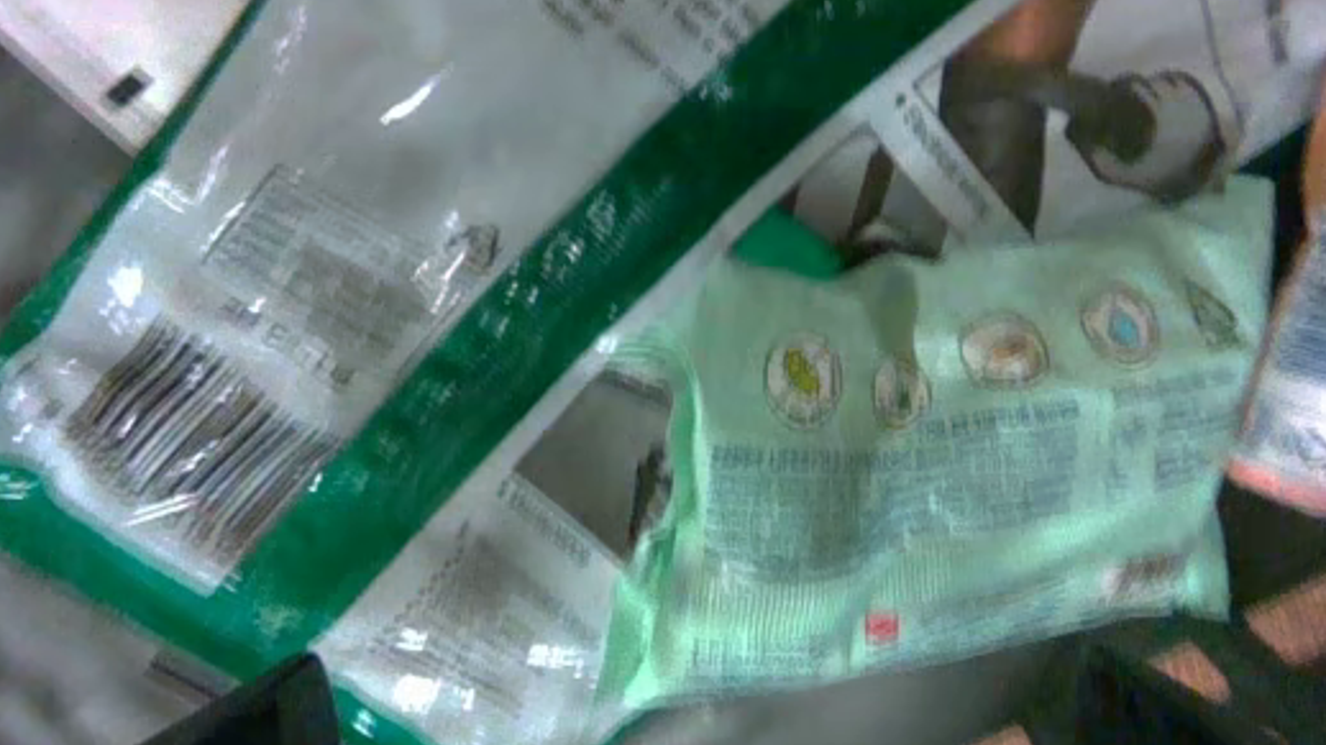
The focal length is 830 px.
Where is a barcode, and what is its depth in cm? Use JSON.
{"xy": [185, 441], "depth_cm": 14.1}
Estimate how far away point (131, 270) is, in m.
0.13
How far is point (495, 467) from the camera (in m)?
0.15
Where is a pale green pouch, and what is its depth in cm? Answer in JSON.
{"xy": [953, 421], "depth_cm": 12.0}
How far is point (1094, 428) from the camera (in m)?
0.12
